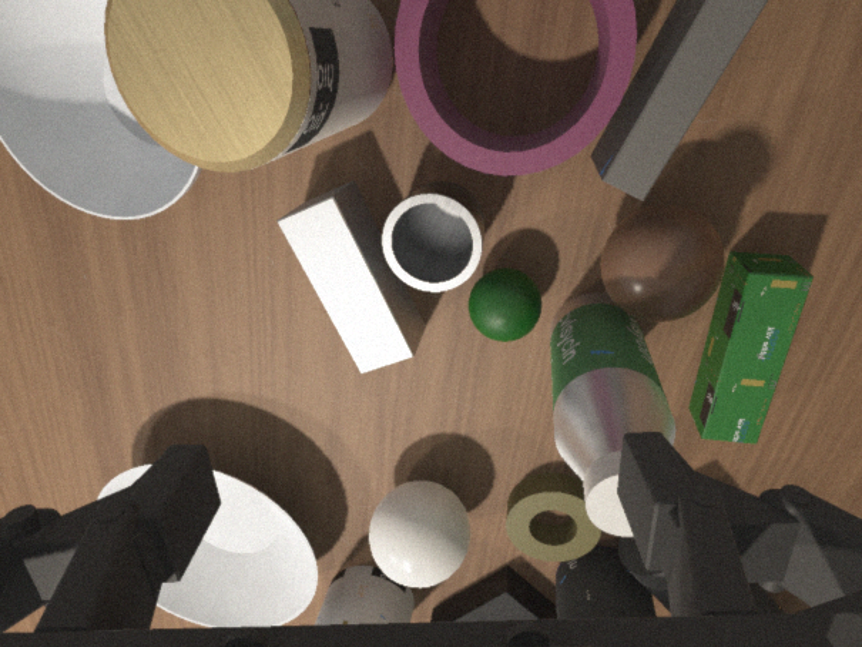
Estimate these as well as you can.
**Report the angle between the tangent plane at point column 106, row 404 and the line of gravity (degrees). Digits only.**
90

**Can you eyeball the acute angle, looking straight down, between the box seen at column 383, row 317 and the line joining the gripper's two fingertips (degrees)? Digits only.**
69

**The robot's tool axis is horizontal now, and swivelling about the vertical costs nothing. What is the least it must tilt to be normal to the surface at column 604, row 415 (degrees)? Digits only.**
24

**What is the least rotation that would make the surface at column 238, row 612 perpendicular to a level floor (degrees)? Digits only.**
47

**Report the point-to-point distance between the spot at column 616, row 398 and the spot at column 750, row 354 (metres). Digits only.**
0.11

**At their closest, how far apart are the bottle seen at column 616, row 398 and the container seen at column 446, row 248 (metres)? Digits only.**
0.06

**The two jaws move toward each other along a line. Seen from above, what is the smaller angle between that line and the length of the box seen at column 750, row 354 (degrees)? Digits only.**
87

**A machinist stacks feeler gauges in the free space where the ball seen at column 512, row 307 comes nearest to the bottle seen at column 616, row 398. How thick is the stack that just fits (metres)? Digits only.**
0.01

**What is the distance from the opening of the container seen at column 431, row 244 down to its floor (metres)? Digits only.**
0.04

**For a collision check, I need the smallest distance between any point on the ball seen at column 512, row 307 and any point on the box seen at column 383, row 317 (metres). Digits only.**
0.03

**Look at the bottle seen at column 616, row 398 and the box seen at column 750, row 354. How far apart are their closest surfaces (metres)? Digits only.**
0.04

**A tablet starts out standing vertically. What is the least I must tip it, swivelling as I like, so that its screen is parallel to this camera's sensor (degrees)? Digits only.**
63

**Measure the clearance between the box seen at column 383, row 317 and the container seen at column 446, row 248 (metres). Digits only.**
0.01

